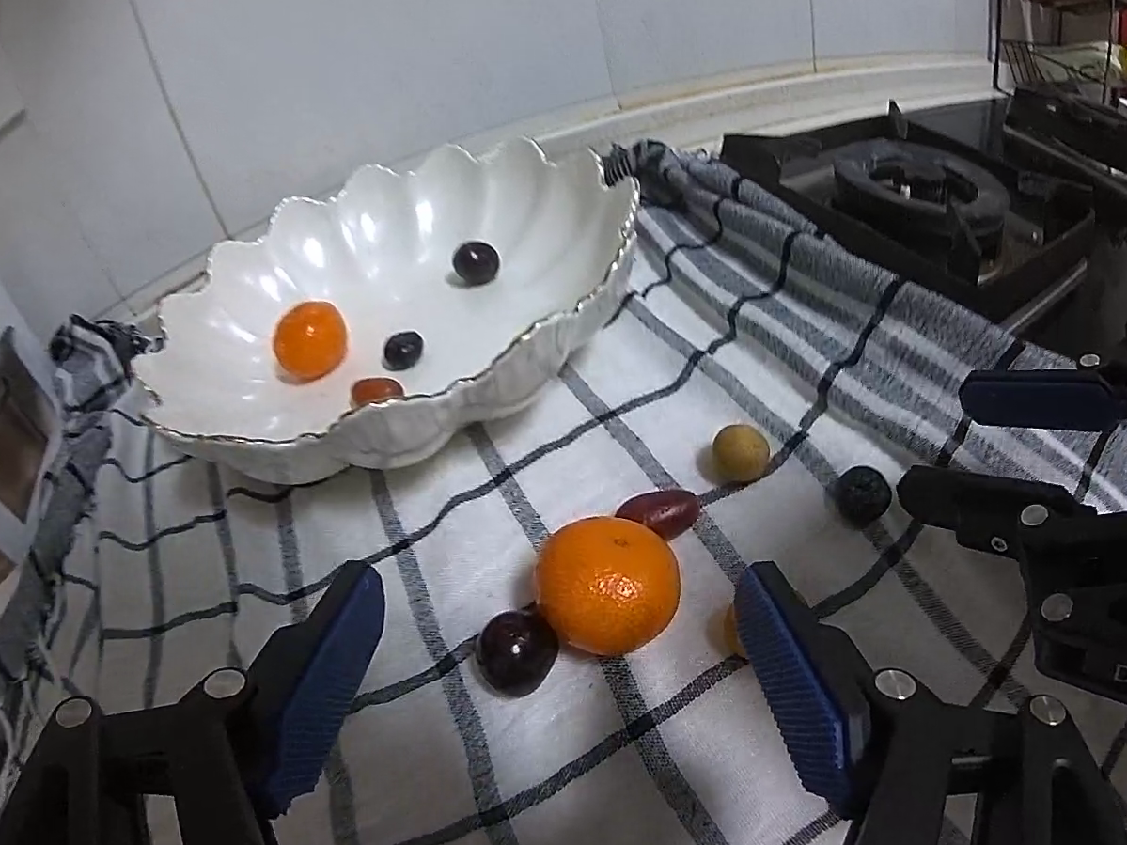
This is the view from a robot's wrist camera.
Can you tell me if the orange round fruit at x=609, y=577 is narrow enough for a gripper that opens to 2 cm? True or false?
false
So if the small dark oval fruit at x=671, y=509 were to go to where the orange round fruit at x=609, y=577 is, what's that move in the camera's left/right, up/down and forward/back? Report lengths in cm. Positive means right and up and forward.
-2.6, -1.3, -3.9
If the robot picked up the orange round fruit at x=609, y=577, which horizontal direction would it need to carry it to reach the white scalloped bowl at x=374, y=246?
left
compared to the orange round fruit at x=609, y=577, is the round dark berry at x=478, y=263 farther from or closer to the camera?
farther
